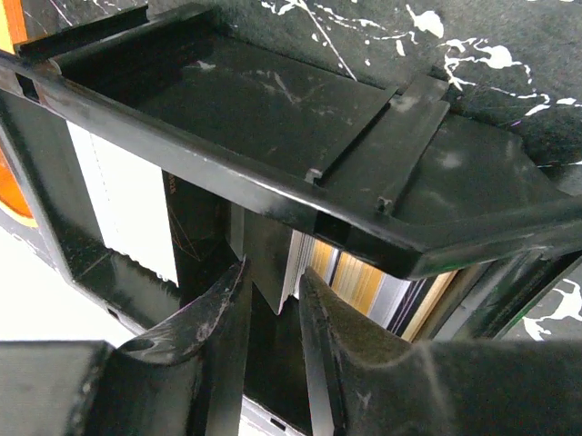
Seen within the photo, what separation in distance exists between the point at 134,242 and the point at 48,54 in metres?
0.091

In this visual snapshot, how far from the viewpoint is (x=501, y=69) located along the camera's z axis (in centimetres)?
11.6

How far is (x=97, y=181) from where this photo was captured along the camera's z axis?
15.7 centimetres

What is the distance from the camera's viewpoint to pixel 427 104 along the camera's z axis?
11.1 cm

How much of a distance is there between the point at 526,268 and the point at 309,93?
3.14 inches

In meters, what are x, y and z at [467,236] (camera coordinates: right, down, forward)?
(0.033, 0.003, 0.074)

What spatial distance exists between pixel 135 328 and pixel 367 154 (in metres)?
0.142

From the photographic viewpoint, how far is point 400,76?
13.1cm

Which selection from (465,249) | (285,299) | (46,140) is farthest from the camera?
(285,299)

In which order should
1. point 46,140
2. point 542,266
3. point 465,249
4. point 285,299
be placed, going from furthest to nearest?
point 285,299 > point 46,140 > point 542,266 > point 465,249

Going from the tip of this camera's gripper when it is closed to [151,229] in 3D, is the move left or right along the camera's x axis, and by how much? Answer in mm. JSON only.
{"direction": "left", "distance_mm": 51}

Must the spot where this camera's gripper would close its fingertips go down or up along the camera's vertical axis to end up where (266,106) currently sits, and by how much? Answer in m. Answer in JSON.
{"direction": "up", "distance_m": 0.051}

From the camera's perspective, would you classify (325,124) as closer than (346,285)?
Yes

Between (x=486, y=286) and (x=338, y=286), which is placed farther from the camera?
(x=338, y=286)

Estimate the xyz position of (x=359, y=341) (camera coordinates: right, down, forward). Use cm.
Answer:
(1.3, 2.3, 7.5)

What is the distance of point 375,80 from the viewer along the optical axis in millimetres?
136

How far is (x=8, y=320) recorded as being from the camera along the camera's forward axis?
1.473 ft

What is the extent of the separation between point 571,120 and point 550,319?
84 mm

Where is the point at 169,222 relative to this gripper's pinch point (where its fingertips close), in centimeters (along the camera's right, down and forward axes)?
(-4.0, -1.8, 0.2)

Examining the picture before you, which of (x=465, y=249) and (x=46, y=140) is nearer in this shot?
(x=465, y=249)

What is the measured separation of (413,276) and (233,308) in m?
0.049

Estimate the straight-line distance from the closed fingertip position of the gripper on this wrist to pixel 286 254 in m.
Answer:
0.015

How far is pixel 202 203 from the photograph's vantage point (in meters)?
0.171

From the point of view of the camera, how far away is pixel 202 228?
18.0 cm

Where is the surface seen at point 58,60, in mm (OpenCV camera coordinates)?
(-60, -41, 99)

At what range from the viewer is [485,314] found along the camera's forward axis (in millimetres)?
124
